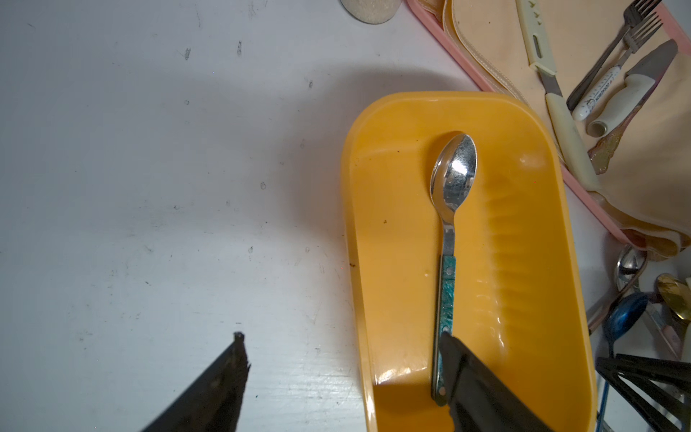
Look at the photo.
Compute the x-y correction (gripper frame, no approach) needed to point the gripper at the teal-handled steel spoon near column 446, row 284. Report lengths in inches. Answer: 3.6 right, 2.4 down
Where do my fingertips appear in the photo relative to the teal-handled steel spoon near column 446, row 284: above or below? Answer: below
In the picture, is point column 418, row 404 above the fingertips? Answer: no
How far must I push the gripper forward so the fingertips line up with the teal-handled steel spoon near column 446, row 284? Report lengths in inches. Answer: 3.8
